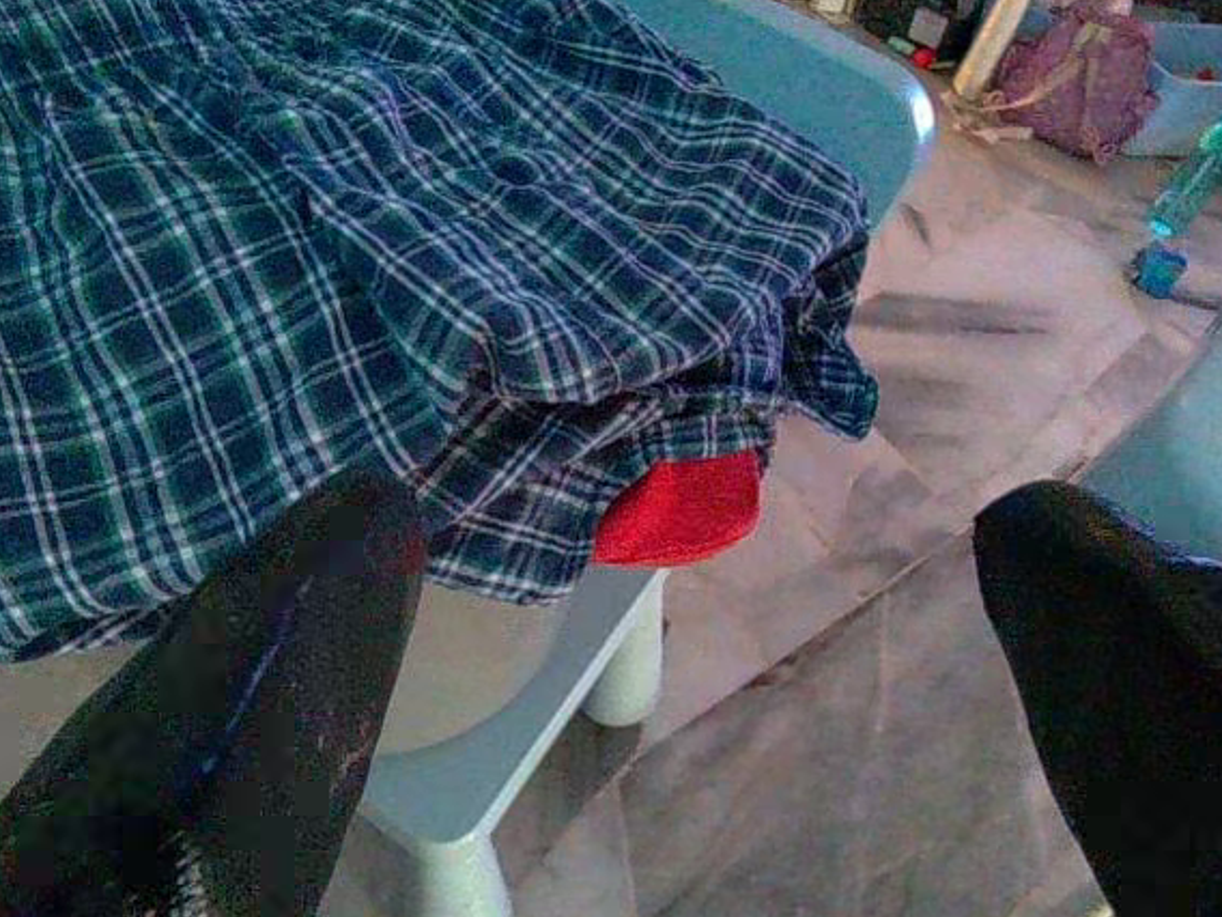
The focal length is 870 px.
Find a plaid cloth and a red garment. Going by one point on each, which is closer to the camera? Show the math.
Plaid cloth: pixel (411, 214), depth ≈ 21.7 cm
Red garment: pixel (689, 509), depth ≈ 25.0 cm
Comparison: 21.7 < 25.0
Closer: plaid cloth
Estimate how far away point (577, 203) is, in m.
0.25
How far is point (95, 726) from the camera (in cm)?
6.3
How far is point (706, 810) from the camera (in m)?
0.80
